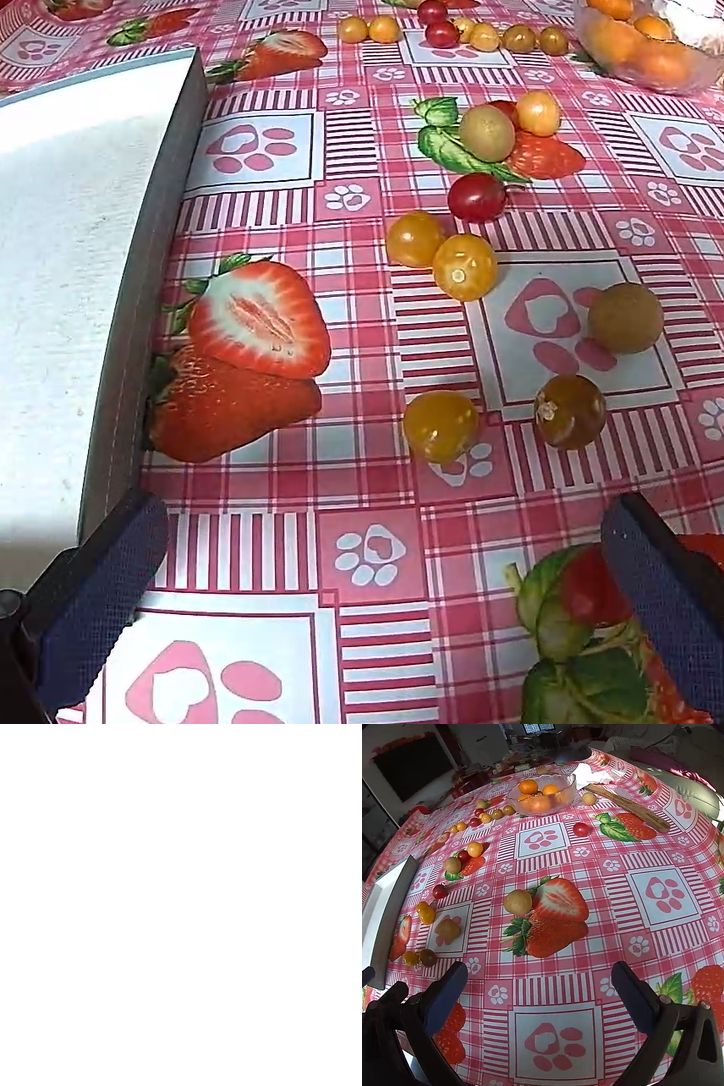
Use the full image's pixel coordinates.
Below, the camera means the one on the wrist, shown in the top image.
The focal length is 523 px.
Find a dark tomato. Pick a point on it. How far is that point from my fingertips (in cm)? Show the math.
Where the fingertips would meet: at (380, 480), depth ~ 13.1 cm
Dark tomato: at (569, 411), depth ~ 14.2 cm
Forward = object depth - fingertip depth = 14.2 - 13.1 = 1.1 cm
Right of the fingertips ~ 5.4 cm
Down from the fingertips ~ -1.6 cm
Total distance = sqrt(forward**2 + right**2 + down**2) = sqrt(1.1**2 + 5.4**2 + (-1.6)**2) = 5.7 cm
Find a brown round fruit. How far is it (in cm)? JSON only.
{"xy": [624, 318], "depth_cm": 16.0}
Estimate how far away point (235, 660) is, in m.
0.119
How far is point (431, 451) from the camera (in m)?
0.144
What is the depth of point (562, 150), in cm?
24.4
